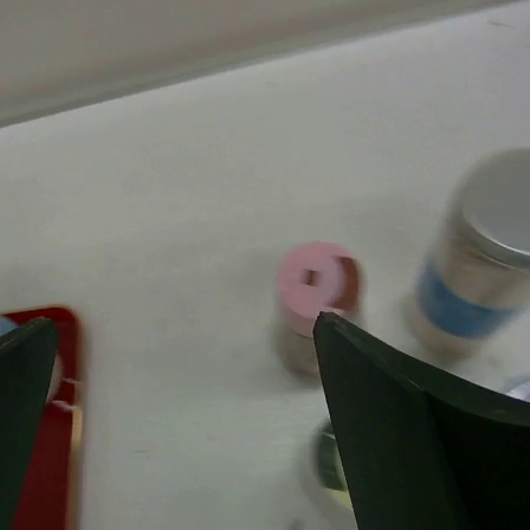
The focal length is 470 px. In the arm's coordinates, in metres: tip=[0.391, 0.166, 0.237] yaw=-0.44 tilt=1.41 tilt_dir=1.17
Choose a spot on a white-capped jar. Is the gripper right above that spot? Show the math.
White-capped jar: at (509, 231)
Going straight down, the gripper lands at: (270, 441)
Error right in the picture: about 0.132 m
Error up in the picture: about 0.059 m
Picture right, in the arm's axes = (cos(yaw), sin(yaw)) = (cos(-0.44), sin(-0.44)) = (0.905, -0.426)
Picture up, in the arm's axes = (-sin(yaw), cos(yaw)) = (0.426, 0.905)
Move = error right * picture right + error up * picture up = 0.132 * (0.905, -0.426) + 0.059 * (0.426, 0.905) = (0.145, -0.003) m
Target = tip + move = (0.391, 0.166) + (0.145, -0.003) = (0.536, 0.163) m
Distance to move = sqrt(0.145^2 + (-0.003)^2) = 0.145 m
Lined up (within 0.02 m)? 0.145 >= 0.02, so no
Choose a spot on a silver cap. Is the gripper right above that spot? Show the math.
Silver cap: at (517, 201)
Going straight down, the gripper lands at: (270, 441)
Error right in the picture: about 0.139 m
Error up in the picture: about 0.073 m
Picture right, in the arm's axes = (cos(yaw), sin(yaw)) = (cos(-0.44), sin(-0.44)) = (0.905, -0.426)
Picture up, in the arm's axes = (-sin(yaw), cos(yaw)) = (0.426, 0.905)
Move = error right * picture right + error up * picture up = 0.139 * (0.905, -0.426) + 0.073 * (0.426, 0.905) = (0.157, 0.007) m
Target = tip + move = (0.391, 0.166) + (0.157, 0.007) = (0.548, 0.173) m
Distance to move = sqrt(0.157^2 + 0.007^2) = 0.157 m
Lined up (within 0.02 m)? 0.157 >= 0.02, so no
